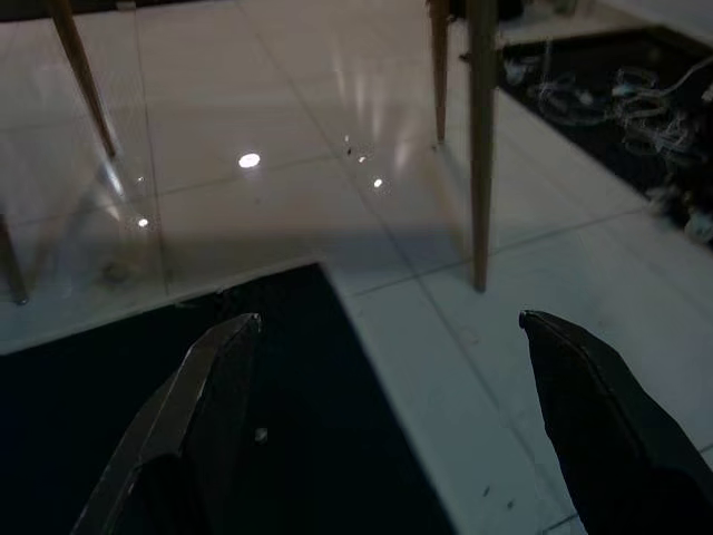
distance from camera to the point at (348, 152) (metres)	1.384
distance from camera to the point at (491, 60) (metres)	0.762
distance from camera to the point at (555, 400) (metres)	0.093
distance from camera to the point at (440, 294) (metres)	1.014
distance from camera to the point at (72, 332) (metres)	0.923
